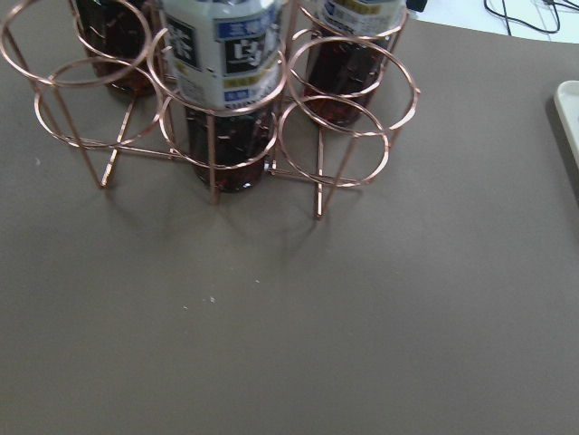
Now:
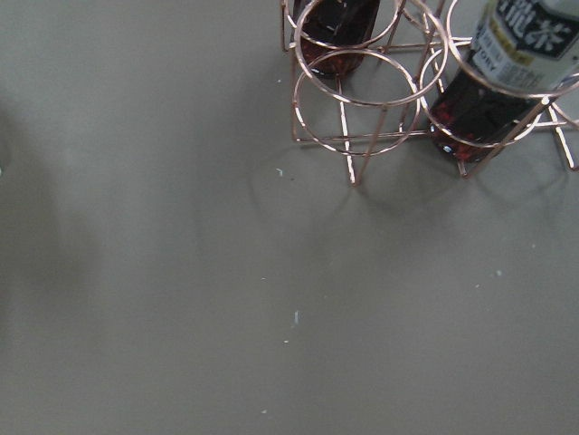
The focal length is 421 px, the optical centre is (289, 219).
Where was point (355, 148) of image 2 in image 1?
[123, 157]
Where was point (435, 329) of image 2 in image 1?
[123, 340]
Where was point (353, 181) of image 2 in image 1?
[103, 183]
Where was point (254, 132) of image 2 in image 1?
[30, 122]
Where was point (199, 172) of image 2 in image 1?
out of view
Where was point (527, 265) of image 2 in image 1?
[243, 298]
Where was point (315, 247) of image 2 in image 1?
[37, 237]
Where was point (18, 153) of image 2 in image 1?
out of view
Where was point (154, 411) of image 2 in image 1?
out of view
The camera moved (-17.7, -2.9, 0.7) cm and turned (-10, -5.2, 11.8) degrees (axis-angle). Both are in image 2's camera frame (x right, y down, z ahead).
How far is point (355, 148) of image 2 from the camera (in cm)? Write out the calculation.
Match in image 1: (123, 157)
Lens distortion: small
With the camera's turn undone = (123, 157) rotated by (10, 5.2, -11.8) degrees = (144, 115)
Parallax in x = 144 - 355 = -211 px
Pixels from centre = 144 - 289 = -145 px
Depth = (focal length · move right - pixels from centre · move ahead) / parallax = (421 · (-17.7) - (-145) · 0.7) / (-211) = (-7451.7 - (-101.5)) / (-211) = -7350.2 / (-211) = 34.8 cm
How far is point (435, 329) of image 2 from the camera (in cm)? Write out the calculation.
Match in image 1: (123, 340)
Lens distortion: small
With the camera's turn undone = (123, 340) rotated by (10, 5.2, -11.8) degrees = (190, 287)
Parallax in x = 190 - 435 = -245 px
Pixels from centre = 190 - 289 = -99 px
Depth = (focal length · move right - pixels from centre · move ahead) / parallax = (421 · (-17.7) - (-99) · 0.7) / (-245) = (-7451.7 - (-69.3)) / (-245) = -7382.4 / (-245) = 30.1 cm
